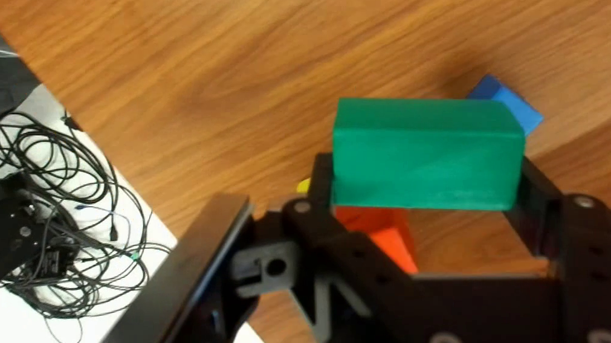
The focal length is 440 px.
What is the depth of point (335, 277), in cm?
9.3
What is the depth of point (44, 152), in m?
1.143
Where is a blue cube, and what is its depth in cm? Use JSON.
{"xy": [489, 89], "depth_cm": 24.0}
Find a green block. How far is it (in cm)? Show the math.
Position in the image: (428, 153)
Opposite edges: (333, 151), (522, 156)
Size in the image = √((522 - 333)² + (156 - 151)²) = 189 px
Actual size ≈ 6.0 cm
Depth = focal length · actual size / size in the image = 440 · 6.0 / 189 = 14.0 cm
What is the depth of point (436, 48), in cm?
25.0
